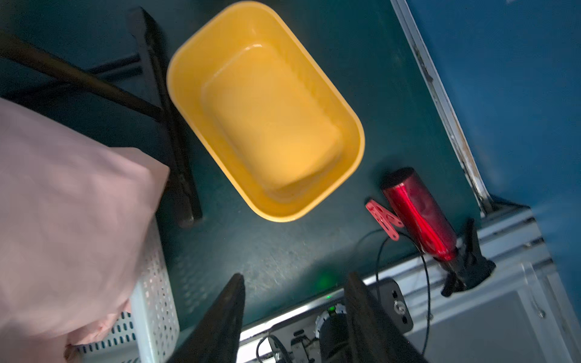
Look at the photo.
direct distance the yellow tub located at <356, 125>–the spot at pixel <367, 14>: 19.4 cm
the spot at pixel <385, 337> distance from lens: 6.2 cm
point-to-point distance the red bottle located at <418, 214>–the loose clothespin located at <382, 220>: 5.0 cm
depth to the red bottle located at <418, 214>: 26.7 cm
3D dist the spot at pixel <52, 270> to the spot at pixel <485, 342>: 49.4 cm
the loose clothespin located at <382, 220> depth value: 30.5 cm
